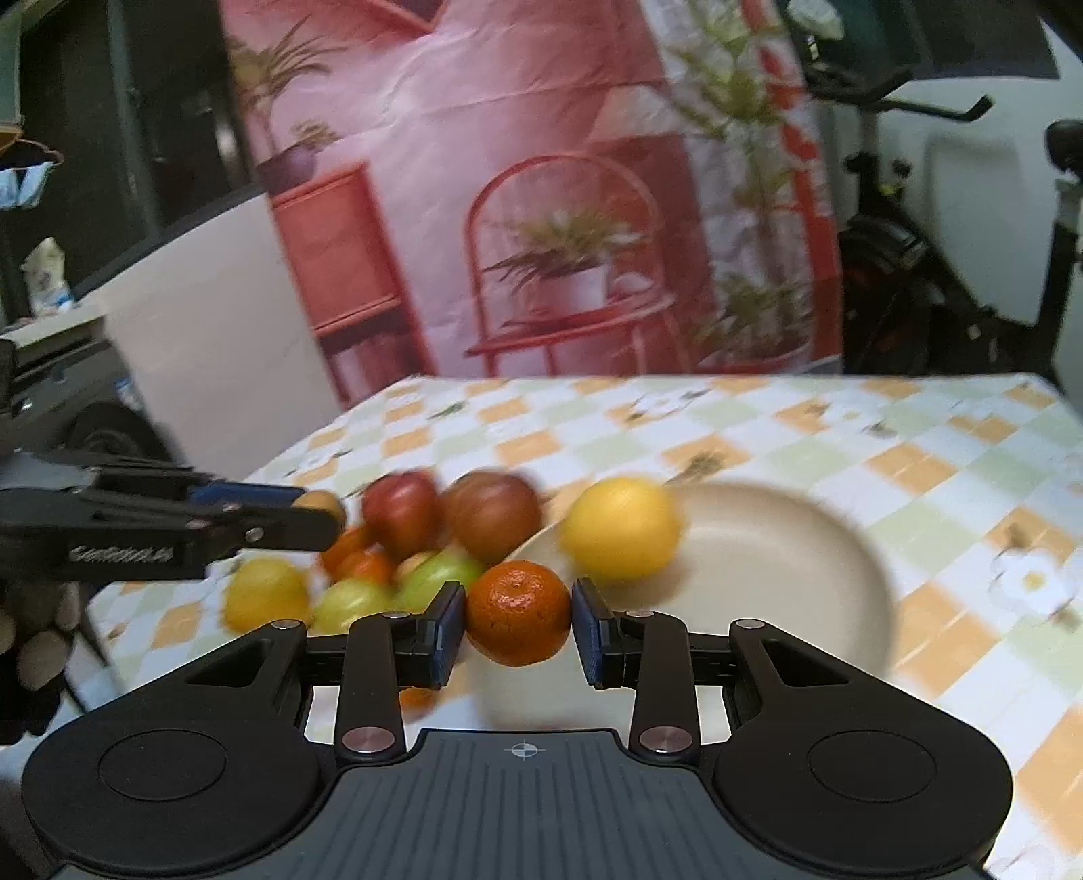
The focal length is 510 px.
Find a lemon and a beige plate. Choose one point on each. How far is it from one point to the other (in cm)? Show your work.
Lemon: pixel (622, 530), depth ≈ 24.0 cm
Beige plate: pixel (761, 551), depth ≈ 24.7 cm
Difference in the image plane ≈ 8.2 cm
Depth difference = 24.7 - 24.0 = 0.7 cm
Straight-line distance = sqrt(difference in the image plane^2 + depth difference^2) = sqrt(8.2^2 + 0.7^2) = 8.2 cm
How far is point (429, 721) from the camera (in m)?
0.22
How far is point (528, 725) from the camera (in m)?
0.19
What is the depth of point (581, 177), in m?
0.88
